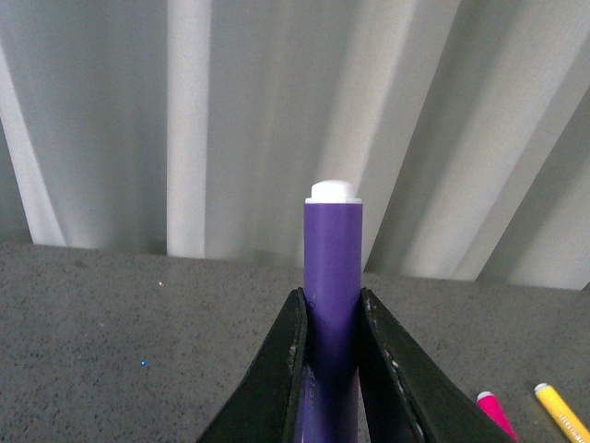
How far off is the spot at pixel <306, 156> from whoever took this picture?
416 millimetres
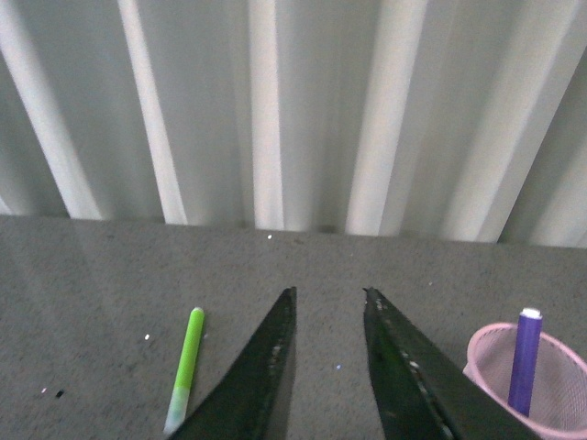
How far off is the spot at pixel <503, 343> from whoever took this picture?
307 millimetres
